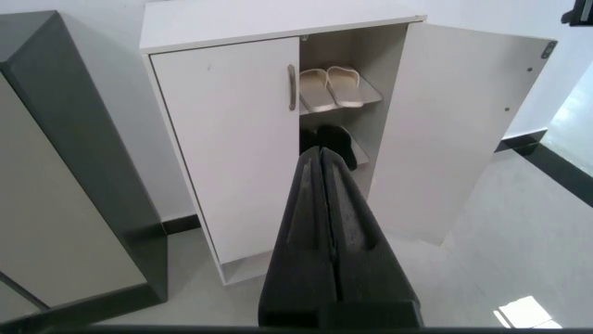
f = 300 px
(1) So how far away from us is point column 365, row 147 in this picture?
1. 152.2 cm
2. 89.7 cm
3. 52.8 cm
4. 258.5 cm
Solution: 2. 89.7 cm
(2) Which object has the greater depth, point column 447, row 37 or point column 534, row 29?
1. point column 534, row 29
2. point column 447, row 37
Solution: 1. point column 534, row 29
(3) If you measured from the camera, how much farther would point column 490, row 247 be than point column 374, row 48?
1. 38.0 cm
2. 14.0 cm
3. 23.1 cm
4. 62.6 cm
Solution: 1. 38.0 cm
(4) Depth to point column 55, row 302, please.
1. 311.4 cm
2. 80.7 cm
3. 126.5 cm
4. 198.5 cm
Solution: 2. 80.7 cm
(5) Guess how far point column 265, row 200 is from the lens.
1. 78.6 cm
2. 38.0 cm
3. 335.2 cm
4. 162.3 cm
Solution: 1. 78.6 cm
